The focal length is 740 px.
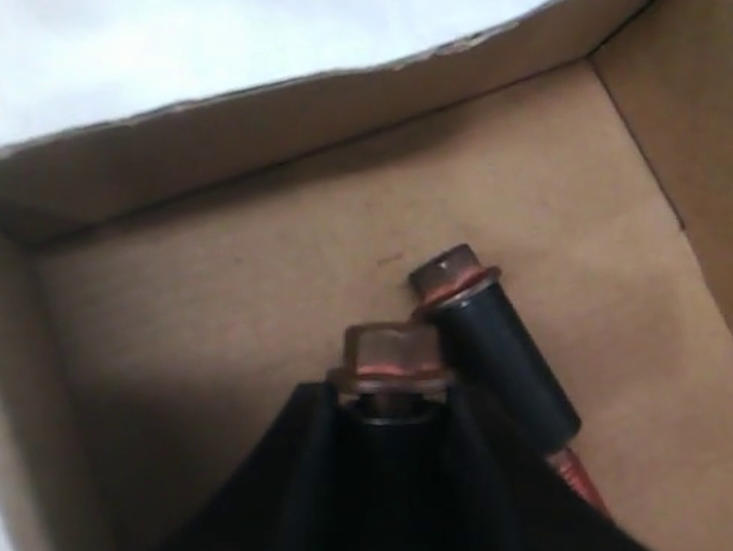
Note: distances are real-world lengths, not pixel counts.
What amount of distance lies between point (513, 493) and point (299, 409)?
34 mm

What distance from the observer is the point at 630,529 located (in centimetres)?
16.9

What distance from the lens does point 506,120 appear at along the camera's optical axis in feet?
0.585

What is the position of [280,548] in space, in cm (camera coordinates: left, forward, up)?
(0.8, 7.4, -2.6)

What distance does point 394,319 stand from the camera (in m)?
0.162

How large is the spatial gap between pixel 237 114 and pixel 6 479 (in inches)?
2.56

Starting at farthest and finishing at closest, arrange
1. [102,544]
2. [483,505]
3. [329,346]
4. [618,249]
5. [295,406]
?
[618,249], [329,346], [102,544], [295,406], [483,505]

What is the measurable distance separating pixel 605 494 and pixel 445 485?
7.6 centimetres

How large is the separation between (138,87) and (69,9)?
2.2 centimetres

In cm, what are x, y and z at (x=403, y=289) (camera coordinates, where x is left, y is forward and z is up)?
(-0.8, 16.4, -0.3)

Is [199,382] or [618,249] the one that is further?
[618,249]

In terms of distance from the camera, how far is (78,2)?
160mm

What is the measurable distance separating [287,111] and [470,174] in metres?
0.056

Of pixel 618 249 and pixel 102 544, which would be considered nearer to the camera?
pixel 102 544

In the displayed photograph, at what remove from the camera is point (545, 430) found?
0.152 metres

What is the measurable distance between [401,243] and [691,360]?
0.078 meters

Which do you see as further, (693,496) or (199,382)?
(693,496)

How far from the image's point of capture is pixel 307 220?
161 millimetres

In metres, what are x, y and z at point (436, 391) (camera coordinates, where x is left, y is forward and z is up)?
(-0.010, 0.106, -0.016)

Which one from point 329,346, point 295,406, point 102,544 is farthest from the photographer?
point 329,346

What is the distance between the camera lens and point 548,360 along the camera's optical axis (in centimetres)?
17.1

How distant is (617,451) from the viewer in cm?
17.2

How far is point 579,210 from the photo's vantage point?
17.9 centimetres
